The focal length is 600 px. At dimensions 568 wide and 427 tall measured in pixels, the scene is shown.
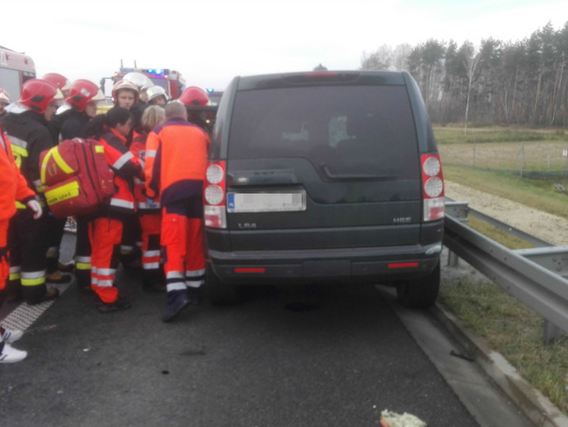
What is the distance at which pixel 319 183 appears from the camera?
13.6ft

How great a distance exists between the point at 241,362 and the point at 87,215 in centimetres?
206

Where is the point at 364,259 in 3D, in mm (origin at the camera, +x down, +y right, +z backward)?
(318, 563, -4167)

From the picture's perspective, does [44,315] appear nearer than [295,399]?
No

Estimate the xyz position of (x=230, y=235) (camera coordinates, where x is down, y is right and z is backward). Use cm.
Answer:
(16, -38, -424)

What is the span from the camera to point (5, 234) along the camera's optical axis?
13.7ft

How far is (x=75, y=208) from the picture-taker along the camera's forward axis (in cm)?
498

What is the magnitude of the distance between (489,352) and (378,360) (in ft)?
2.44

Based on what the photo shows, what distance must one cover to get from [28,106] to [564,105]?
2920 inches

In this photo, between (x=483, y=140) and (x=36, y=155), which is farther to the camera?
(x=483, y=140)

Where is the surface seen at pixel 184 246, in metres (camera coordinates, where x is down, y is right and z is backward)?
(0.29, -0.86, -5.14)

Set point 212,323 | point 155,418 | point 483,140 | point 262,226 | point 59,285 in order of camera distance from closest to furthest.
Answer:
point 155,418 < point 262,226 < point 212,323 < point 59,285 < point 483,140

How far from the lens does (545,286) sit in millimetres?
3676

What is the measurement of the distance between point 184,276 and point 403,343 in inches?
78.7

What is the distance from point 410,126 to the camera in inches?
166

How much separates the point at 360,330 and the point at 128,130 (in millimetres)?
2790

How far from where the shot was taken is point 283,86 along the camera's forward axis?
4324mm

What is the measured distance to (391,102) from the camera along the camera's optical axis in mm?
4274

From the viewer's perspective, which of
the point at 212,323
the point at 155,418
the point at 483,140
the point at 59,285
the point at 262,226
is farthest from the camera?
the point at 483,140

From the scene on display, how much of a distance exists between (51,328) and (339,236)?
98.7 inches

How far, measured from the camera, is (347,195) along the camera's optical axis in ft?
13.6

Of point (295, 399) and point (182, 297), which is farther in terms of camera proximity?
point (182, 297)

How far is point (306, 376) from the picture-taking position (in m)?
3.91
